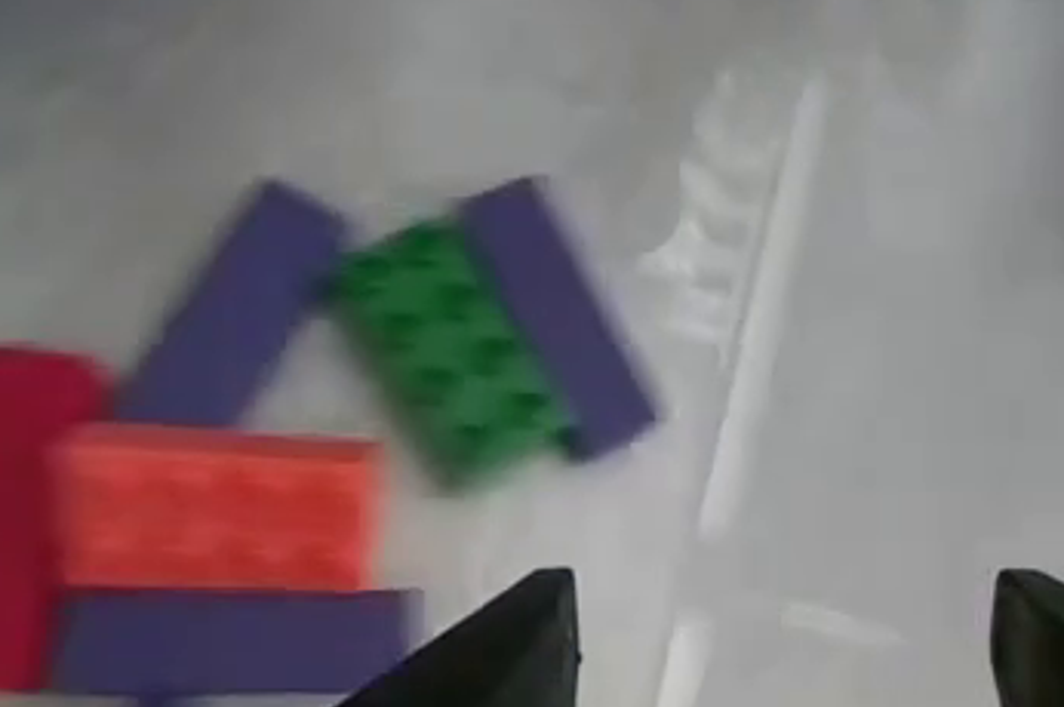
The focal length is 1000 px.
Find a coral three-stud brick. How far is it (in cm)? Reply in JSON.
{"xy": [198, 511], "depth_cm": 21.6}
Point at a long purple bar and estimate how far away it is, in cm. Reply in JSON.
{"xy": [158, 640], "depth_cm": 21.9}
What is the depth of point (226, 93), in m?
0.266
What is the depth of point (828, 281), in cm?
30.8
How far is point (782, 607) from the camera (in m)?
0.280
